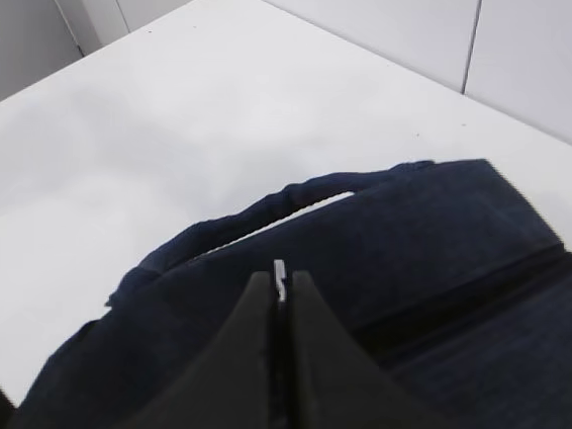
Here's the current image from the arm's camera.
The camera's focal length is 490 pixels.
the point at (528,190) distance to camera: 16.7 in
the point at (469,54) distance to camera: 18.6 in
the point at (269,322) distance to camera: 3.7 in
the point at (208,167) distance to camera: 19.4 in
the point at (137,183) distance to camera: 19.3 in
